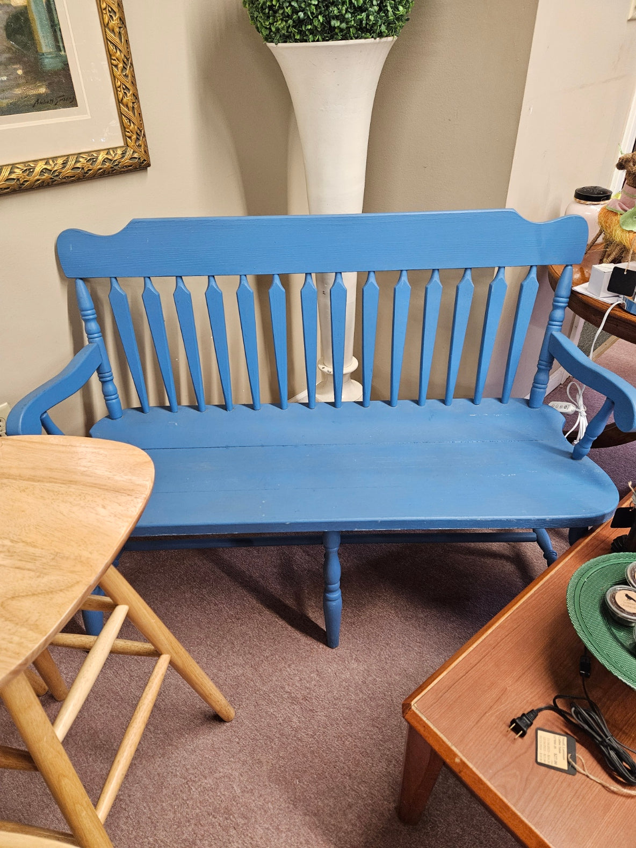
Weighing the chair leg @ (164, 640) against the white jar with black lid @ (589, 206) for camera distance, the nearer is the chair leg.
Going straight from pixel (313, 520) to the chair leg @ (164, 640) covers 0.37 m.
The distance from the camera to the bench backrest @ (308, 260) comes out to 1.68 m.
